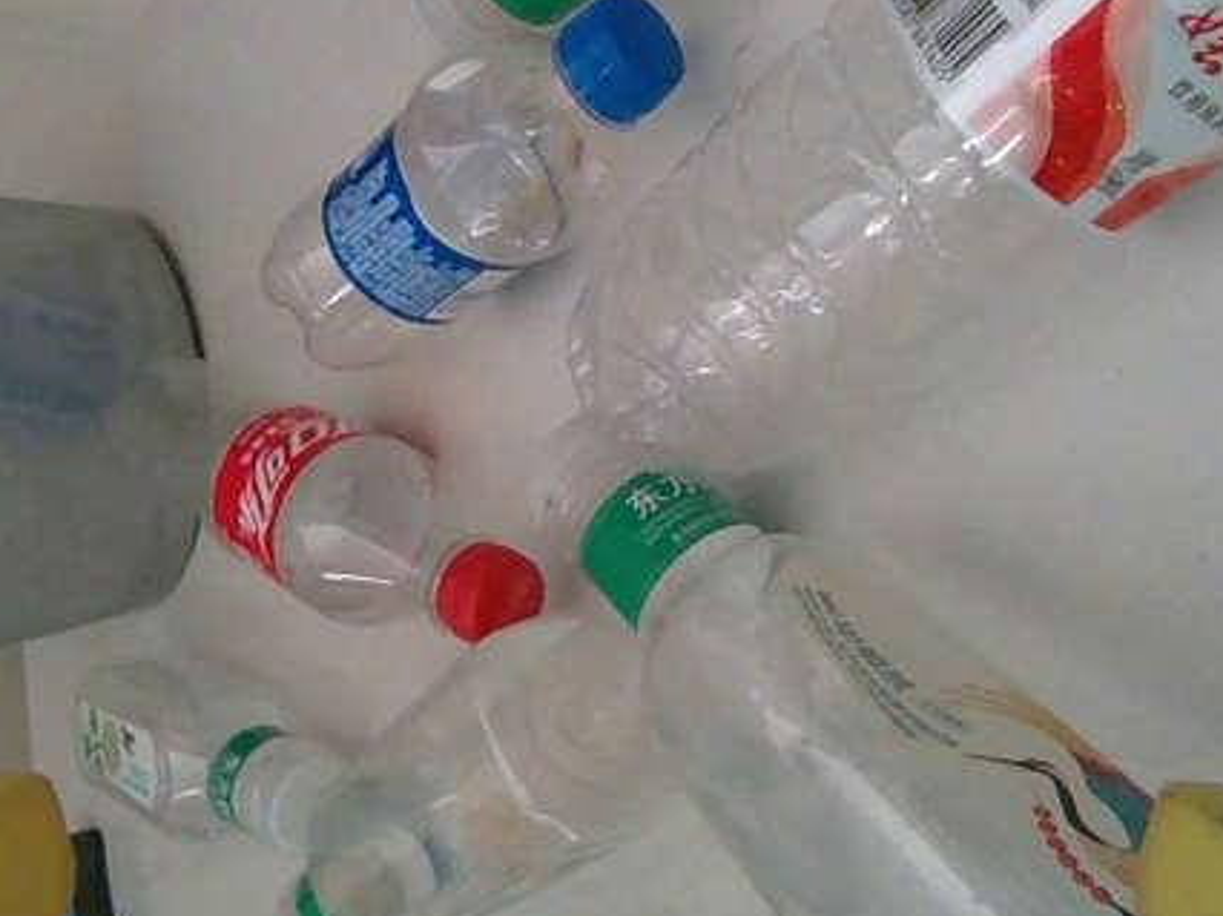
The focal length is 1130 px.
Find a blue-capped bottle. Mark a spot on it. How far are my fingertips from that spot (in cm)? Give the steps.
Where the fingertips would meet: at (605, 834), depth ≈ 9.4 cm
Blue-capped bottle: at (495, 156), depth ≈ 30.0 cm
Ahead = object depth - fingertip depth = 30.0 - 9.4 = 20.6 cm
Right of the fingertips ≈ -2.6 cm
Down from the fingertips ≈ -10.7 cm
Straight-line distance = sqrt(ahead^2 + right^2 + down^2) = sqrt(20.6^2 + (-2.6)^2 + (-10.7)^2) = 23.4 cm
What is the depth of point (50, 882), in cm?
9.2
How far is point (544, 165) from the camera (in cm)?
30.8
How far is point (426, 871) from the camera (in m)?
0.307
